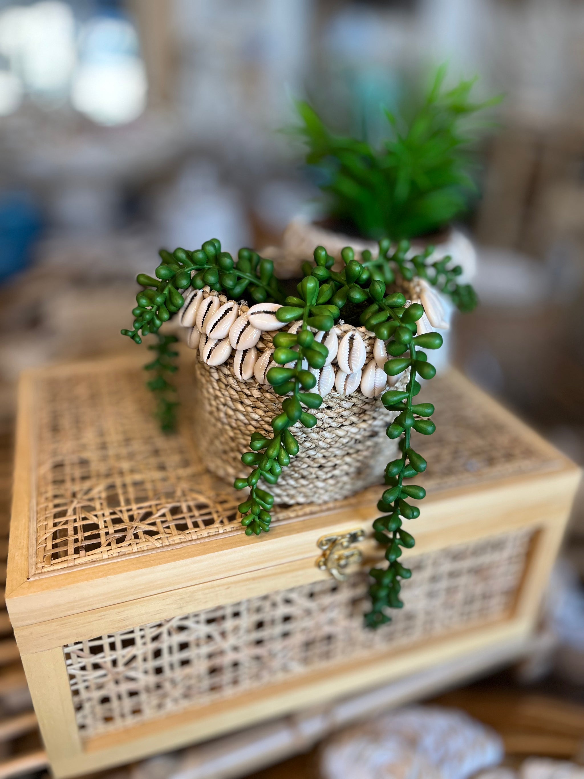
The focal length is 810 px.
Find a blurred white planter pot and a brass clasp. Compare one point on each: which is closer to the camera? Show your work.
Blurred white planter pot: pixel (335, 241), depth ≈ 50.2 cm
Brass clasp: pixel (339, 553), depth ≈ 44.9 cm
Compare the depths: 44.9 < 50.2
Closer to the camera: brass clasp
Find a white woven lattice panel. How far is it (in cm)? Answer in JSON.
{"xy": [285, 635], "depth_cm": 47.9}
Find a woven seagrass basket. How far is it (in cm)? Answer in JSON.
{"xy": [321, 446], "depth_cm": 41.1}
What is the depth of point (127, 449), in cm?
49.3
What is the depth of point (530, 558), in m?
0.526
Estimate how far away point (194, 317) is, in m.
0.406
